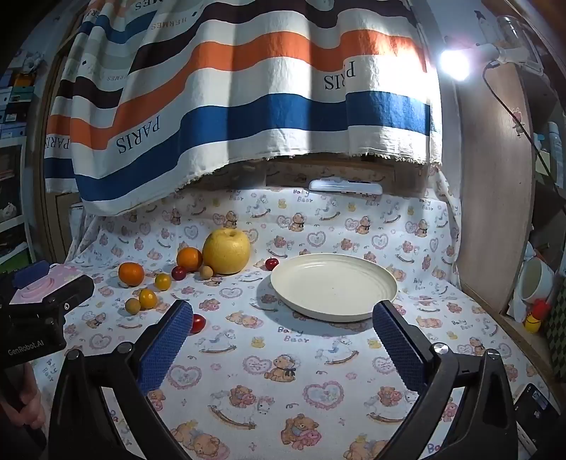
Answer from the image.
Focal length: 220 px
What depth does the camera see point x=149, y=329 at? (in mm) Somewhere near 73 millimetres.
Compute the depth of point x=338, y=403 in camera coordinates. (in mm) Approximately 143 millimetres.
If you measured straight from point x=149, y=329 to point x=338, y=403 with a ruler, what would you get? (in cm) They're about 16.2 centimetres apart.
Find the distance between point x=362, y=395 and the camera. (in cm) 14.7 centimetres from the camera.
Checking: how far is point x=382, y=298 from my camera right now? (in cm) Depth: 29.4 centimetres.
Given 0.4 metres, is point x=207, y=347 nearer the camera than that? Yes
